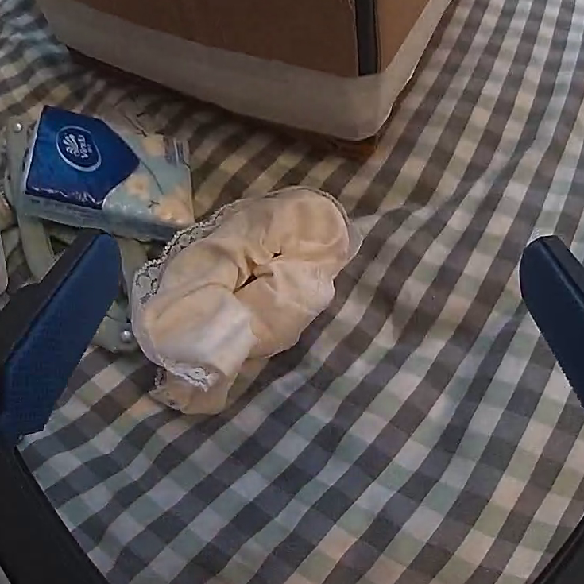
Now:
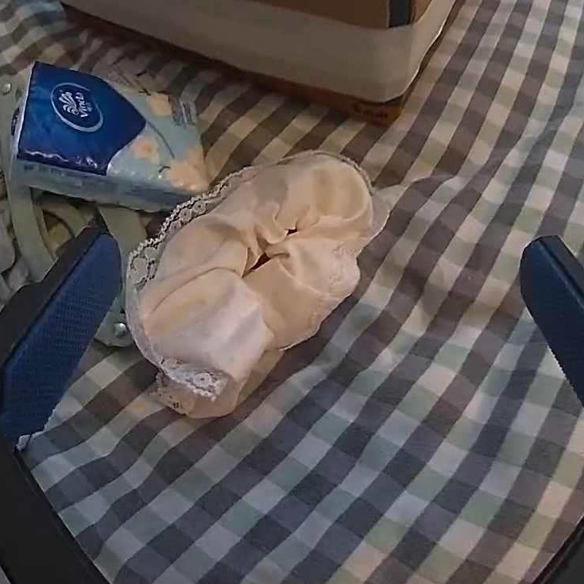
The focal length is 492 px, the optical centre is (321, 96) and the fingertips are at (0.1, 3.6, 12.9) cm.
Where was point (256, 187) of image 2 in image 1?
[246, 216]
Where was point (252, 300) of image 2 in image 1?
[242, 311]
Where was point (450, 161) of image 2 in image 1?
[421, 193]
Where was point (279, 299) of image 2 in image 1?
[264, 312]
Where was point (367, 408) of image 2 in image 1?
[341, 410]
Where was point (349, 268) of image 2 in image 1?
[325, 287]
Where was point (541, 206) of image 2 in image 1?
[500, 232]
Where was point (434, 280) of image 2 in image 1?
[402, 299]
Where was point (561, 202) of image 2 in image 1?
[519, 228]
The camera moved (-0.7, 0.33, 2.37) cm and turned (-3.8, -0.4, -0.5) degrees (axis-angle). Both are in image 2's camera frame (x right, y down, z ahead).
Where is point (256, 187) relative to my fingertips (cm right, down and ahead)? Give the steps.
In image 1: (246, 216)
Lens distortion: small
Without the rotation = (246, 216) rotated by (3.8, 0.4, 0.5) degrees = (250, 181)
Disparity in x = 250 - 256 = -6 px, too small to triangulate
Estimated depth ~ 14.9 cm
Right of the camera = (x - centre x) * depth / focal length = (256 - 321) * 14.9 / 492 = -2.0 cm
Down from the camera = (y - centre y) * depth / focal length = (187 - 96) * 14.9 / 492 = 2.8 cm
Offset = (right, down, depth) - fingertips = (-2.0, 2.8, 14.9) - (0.1, 3.6, 12.9) = (-2.1, -0.8, 2.0) cm
Between the fingers? no
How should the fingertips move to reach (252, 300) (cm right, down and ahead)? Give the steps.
In image 1: (242, 311)
Lens distortion: too large to triangulate
Estimated depth ~ 12.7 cm
Right of the camera ~ -1.9 cm
Down from the camera ~ 5.7 cm
Offset = (right, down, depth) - fingertips = (-1.9, 5.7, 12.7) - (0.1, 3.6, 12.9) = (-2.0, 2.1, -0.2) cm
Between the fingers? no
